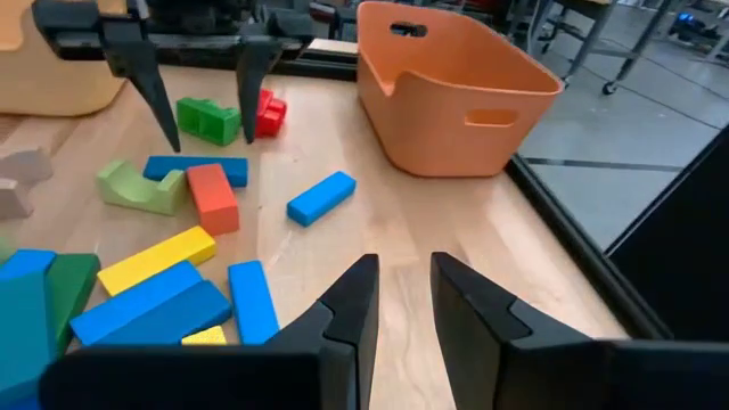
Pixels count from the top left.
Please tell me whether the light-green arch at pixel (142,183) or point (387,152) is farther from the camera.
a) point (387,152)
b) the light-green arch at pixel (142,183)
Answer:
a
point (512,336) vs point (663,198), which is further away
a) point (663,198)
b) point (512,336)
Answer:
a
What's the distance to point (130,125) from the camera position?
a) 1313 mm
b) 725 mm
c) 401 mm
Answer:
c
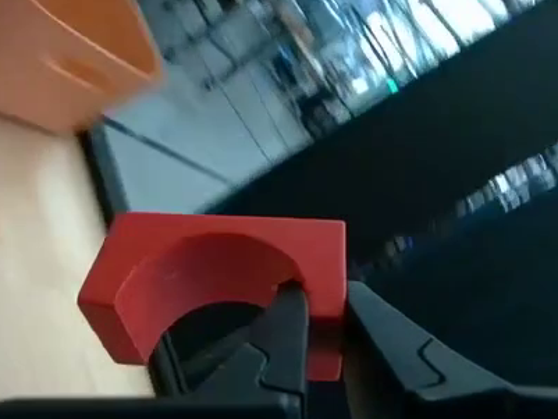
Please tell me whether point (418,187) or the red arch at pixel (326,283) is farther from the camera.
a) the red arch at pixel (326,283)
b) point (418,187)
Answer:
b
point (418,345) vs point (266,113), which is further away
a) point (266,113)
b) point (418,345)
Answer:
a
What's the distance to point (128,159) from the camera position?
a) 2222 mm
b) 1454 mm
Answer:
a
